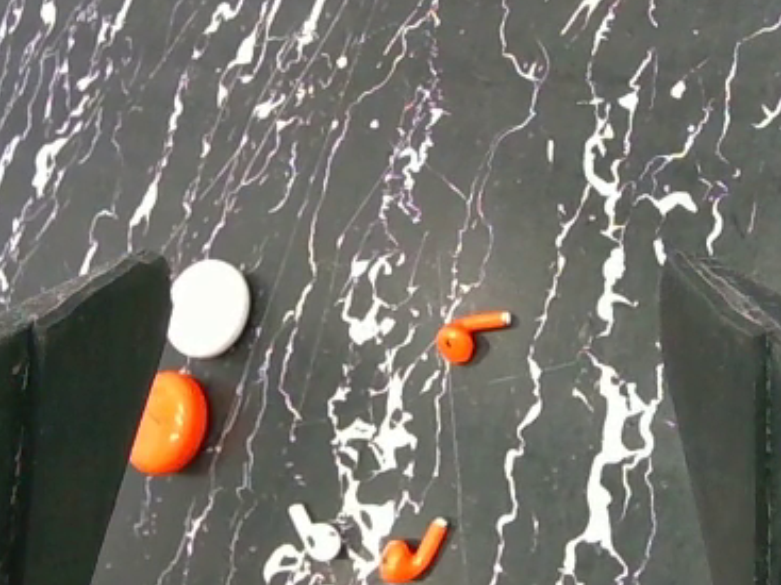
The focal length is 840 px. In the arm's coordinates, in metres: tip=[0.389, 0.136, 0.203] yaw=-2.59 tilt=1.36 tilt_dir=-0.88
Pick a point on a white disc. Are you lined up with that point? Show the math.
White disc: pixel (211, 298)
Spot straight below the gripper: (711, 412)
Gap right in the image ≈ -0.238 m
Gap up in the image ≈ 0.077 m
Image right, in the arm's axes = (cos(yaw), sin(yaw)) = (cos(-2.59), sin(-2.59)) = (-0.852, -0.524)
Image up, in the arm's axes = (-sin(yaw), cos(yaw)) = (0.524, -0.852)
Move = gap right × image right + gap up × image up = -0.238 × (-0.852, -0.524) + 0.077 × (0.524, -0.852) = (0.243, 0.059) m
Goal = tip + move = (0.389, 0.136) + (0.243, 0.059) = (0.632, 0.195) m
Distance to move = √(0.243² + 0.059²) = 0.250 m
Lined up (within 0.02 m)? 0.250 ≥ 0.02, so no
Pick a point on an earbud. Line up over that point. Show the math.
Earbud: pixel (458, 335)
Spot straight below the gripper: (711, 412)
Gap right in the image ≈ -0.097 m
Gap up in the image ≈ 0.039 m
Image right, in the arm's axes = (cos(yaw), sin(yaw)) = (cos(-2.59), sin(-2.59)) = (-0.852, -0.524)
Image up, in the arm's axes = (-sin(yaw), cos(yaw)) = (0.524, -0.852)
Move = gap right × image right + gap up × image up = -0.097 × (-0.852, -0.524) + 0.039 × (0.524, -0.852) = (0.103, 0.018) m
Goal = tip + move = (0.389, 0.136) + (0.103, 0.018) = (0.492, 0.154) m
Distance to move = √(0.103² + 0.018²) = 0.105 m
Lined up before the move (within 0.02 m)? 0.105 ≥ 0.02, so no
